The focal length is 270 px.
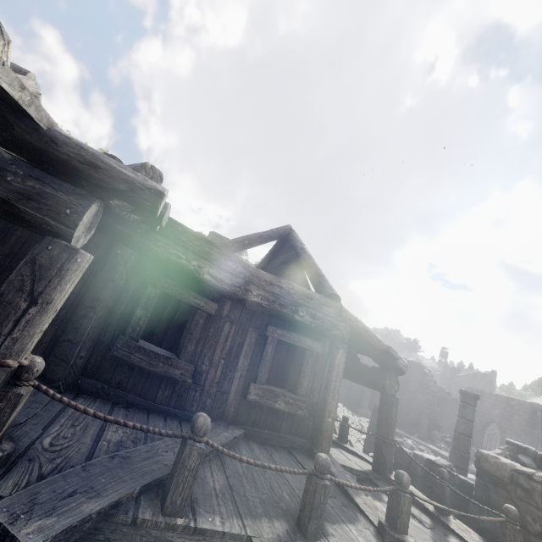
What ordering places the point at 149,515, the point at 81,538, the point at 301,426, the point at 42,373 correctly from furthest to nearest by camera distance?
the point at 301,426
the point at 42,373
the point at 149,515
the point at 81,538

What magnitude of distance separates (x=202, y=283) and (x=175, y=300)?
6.39 m

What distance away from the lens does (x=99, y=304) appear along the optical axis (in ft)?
13.8

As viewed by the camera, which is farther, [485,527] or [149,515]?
[485,527]

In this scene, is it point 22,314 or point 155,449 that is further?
point 155,449

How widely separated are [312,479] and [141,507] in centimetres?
175

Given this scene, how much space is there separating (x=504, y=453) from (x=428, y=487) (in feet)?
6.63

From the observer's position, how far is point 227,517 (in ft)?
8.59

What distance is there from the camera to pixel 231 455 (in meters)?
2.72

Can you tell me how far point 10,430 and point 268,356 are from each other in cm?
360

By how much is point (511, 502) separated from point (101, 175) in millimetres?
8890

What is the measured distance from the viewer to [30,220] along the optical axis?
2330mm

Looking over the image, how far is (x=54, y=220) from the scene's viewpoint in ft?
7.71

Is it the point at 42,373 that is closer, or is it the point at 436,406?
the point at 42,373

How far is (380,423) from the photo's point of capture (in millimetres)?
6445

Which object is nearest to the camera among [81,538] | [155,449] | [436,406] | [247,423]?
[81,538]

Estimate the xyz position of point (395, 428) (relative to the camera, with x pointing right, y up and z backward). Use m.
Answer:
(2.91, -3.70, -6.36)

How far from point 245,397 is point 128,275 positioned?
297cm

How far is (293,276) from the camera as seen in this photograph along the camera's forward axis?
8633mm

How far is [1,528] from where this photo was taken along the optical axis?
168cm

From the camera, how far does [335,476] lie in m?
4.52

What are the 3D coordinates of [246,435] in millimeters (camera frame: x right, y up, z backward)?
(-432, -2949, -4852)

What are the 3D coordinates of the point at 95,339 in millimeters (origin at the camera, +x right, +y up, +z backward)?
(-2698, -1047, -4160)
